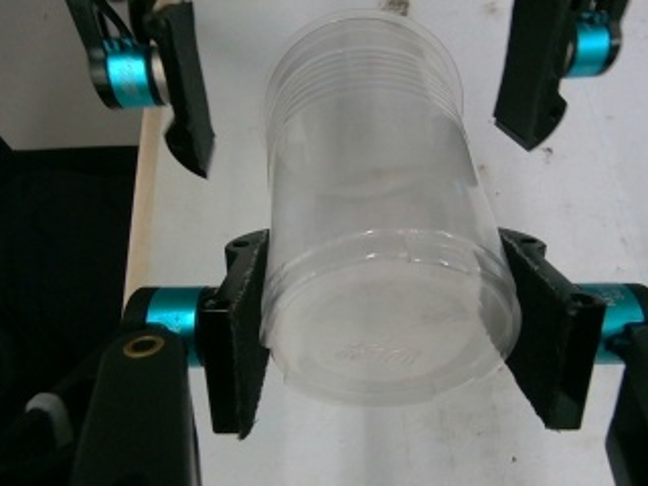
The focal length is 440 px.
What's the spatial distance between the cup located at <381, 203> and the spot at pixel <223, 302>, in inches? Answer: 1.3 inches
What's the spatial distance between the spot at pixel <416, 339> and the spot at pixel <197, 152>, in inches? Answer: 3.1 inches
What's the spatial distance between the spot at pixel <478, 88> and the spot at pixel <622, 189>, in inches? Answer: 4.6 inches
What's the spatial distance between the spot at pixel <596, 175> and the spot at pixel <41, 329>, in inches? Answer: 17.4 inches
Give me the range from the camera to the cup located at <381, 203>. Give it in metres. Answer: 0.083 metres
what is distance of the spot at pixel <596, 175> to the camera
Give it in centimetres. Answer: 28.8 centimetres
